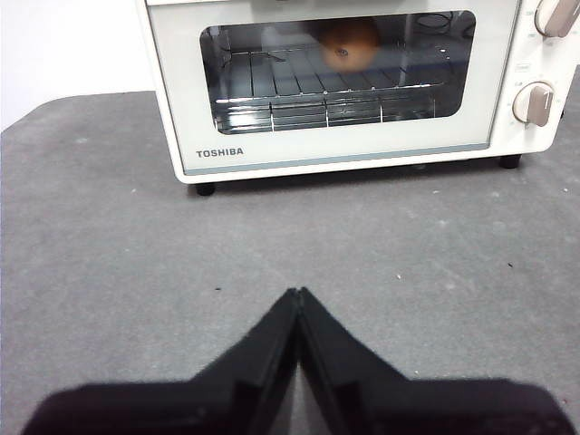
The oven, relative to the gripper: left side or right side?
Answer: Right, that's it.
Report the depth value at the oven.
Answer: Somewhere near 36.6 cm.
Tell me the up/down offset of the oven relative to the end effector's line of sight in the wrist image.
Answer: The oven is 5.1 cm up.
